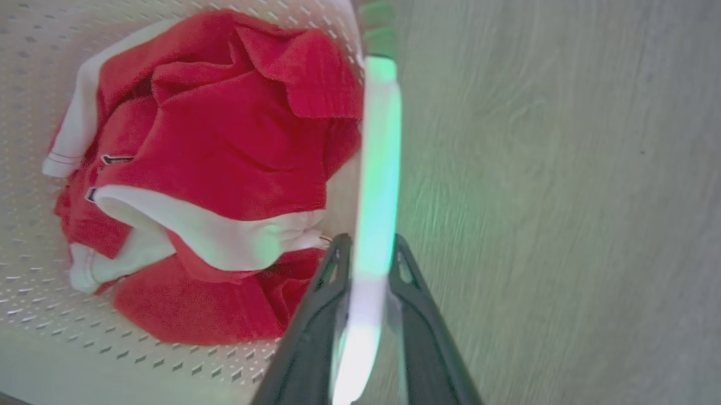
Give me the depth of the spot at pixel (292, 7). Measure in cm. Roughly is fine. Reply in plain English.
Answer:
The distance from the camera to the spot at pixel (292, 7) is 16 centimeters.
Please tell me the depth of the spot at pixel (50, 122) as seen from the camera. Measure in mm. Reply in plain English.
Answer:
The spot at pixel (50, 122) has a depth from the camera of 213 millimeters.
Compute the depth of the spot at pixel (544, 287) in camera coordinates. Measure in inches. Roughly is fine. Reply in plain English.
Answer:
The z-distance from the camera to the spot at pixel (544, 287) is 11 inches.
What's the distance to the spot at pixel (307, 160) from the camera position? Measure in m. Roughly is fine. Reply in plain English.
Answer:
The spot at pixel (307, 160) sits 0.18 meters from the camera.
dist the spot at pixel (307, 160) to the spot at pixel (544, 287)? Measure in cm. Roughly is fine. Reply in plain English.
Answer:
A straight line from the spot at pixel (307, 160) to the spot at pixel (544, 287) would be 24 centimeters long.
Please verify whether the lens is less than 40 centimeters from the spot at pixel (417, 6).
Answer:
yes
